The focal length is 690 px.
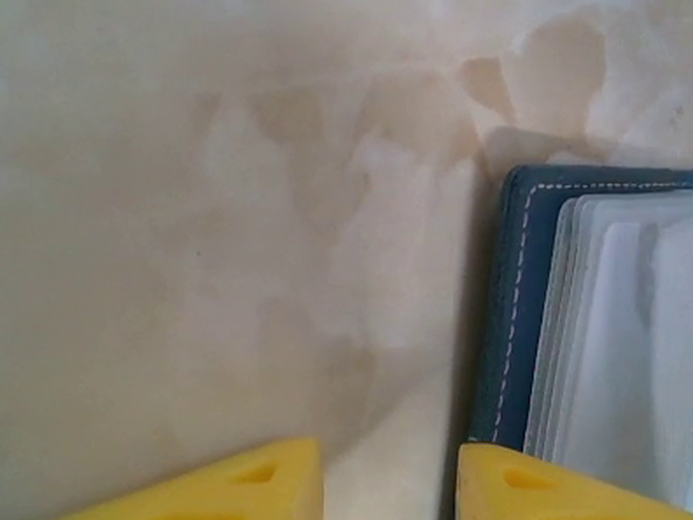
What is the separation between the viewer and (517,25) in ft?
0.351

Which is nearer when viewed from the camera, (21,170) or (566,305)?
(21,170)

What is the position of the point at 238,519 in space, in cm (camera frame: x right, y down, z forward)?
(-1.1, 2.6, 7.2)

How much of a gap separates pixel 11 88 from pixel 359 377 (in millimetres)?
59

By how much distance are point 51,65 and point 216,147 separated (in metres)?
0.019

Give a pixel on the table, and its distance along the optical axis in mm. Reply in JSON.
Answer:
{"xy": [98, 60], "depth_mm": 69}

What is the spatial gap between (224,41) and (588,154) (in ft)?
0.257

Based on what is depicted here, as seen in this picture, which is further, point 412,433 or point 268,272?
point 412,433

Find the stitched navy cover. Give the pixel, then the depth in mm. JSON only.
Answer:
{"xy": [511, 305], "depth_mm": 111}

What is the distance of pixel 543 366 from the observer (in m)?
0.117

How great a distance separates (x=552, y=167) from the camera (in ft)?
0.375

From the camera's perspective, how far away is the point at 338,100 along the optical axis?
0.088 m

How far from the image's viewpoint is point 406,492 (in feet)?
0.372

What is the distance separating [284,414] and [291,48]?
47 millimetres

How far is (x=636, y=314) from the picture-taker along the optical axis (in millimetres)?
128

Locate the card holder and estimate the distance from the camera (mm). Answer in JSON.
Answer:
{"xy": [660, 340], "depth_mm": 137}

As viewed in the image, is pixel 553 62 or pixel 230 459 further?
pixel 553 62

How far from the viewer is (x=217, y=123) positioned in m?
0.078

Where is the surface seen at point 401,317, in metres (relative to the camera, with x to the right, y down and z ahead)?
(0.008, 0.009, 0.104)

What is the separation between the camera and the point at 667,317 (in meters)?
0.137
